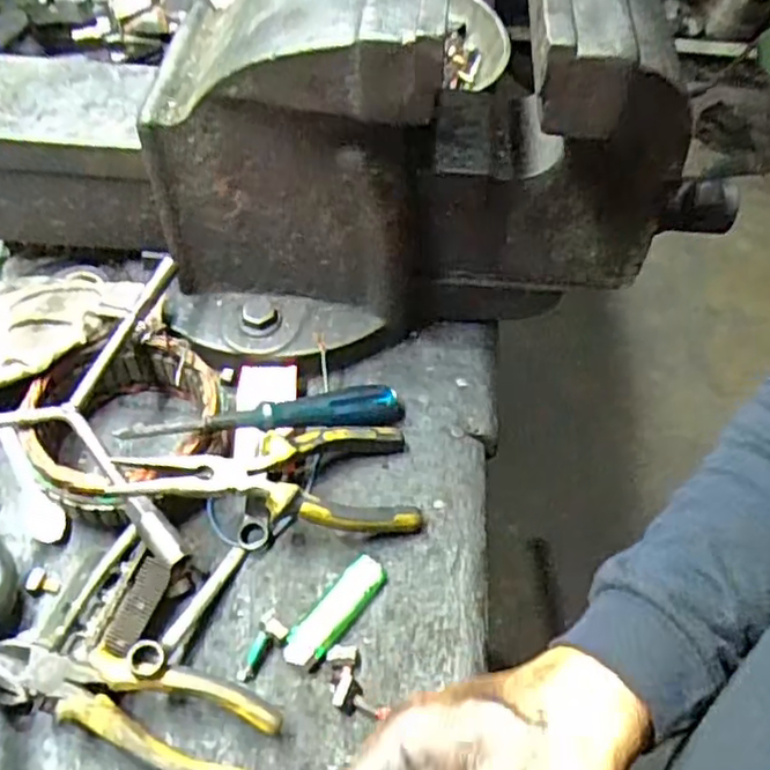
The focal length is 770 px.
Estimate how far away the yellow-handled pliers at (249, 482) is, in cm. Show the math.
Edges: (112, 459), (424, 524)
Real size across the line of sight ≈ 20.3 cm
Size in pixels = √((424 - 112)² + (524 - 459)²) = 319 px
Depth = focal length · real size / size in pixels = 770 · 20.3 / 319 = 49.0 cm
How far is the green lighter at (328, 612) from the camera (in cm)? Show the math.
Edges: (379, 562), (288, 663)
Real size across the line of sight ≈ 8.6 cm
Size in pixels = √((379 - 288)² + (663 - 562)²) = 136 px
Depth = focal length · real size / size in pixels = 770 · 8.6 / 136 = 48.7 cm
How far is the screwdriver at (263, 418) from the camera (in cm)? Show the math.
Edges: (119, 431), (404, 417)
Real size across the line of sight ≈ 19.1 cm
Size in pixels = √((404 - 119)² + (431 - 417)²) = 285 px
Depth = focal length · real size / size in pixels = 770 · 19.1 / 285 = 51.6 cm
